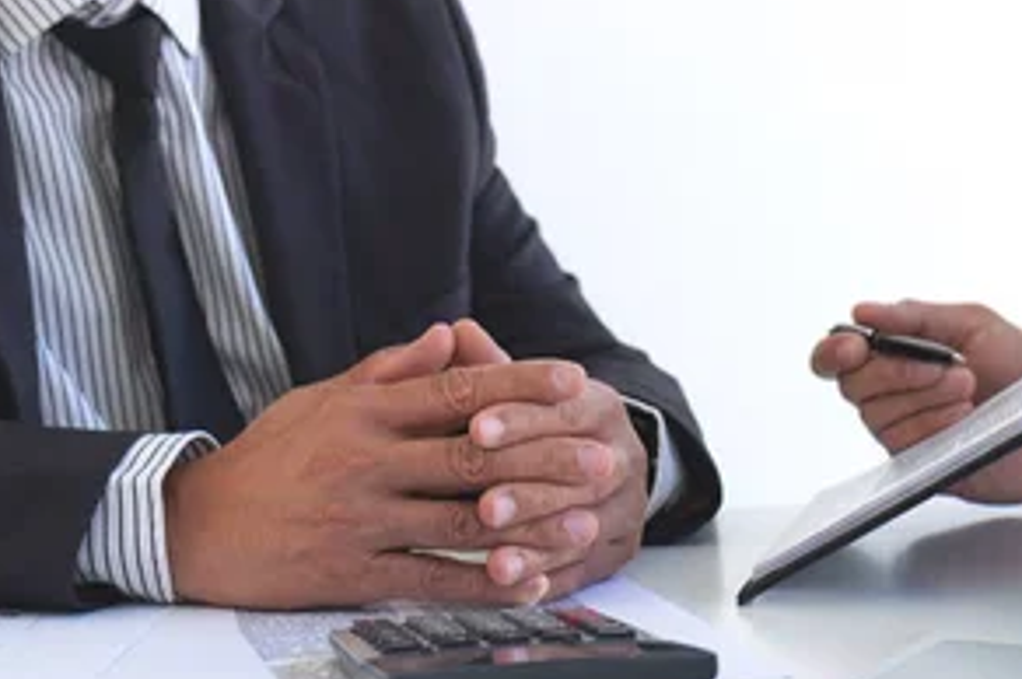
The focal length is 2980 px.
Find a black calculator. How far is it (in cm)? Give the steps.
Pixel: (512, 659)
Opposite edges: (341, 659), (715, 663)
Span in pixels = sqrt((715 - 341)^2 + (663 - 659)^2) = 374 px
Physical span ≈ 17.1 cm
Depth = focal length * physical span / span in pixels = 2980 * 17.1 / 374 = 136.3 cm
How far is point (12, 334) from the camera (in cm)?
201.6
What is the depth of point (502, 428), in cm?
170.6
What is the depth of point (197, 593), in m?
1.690
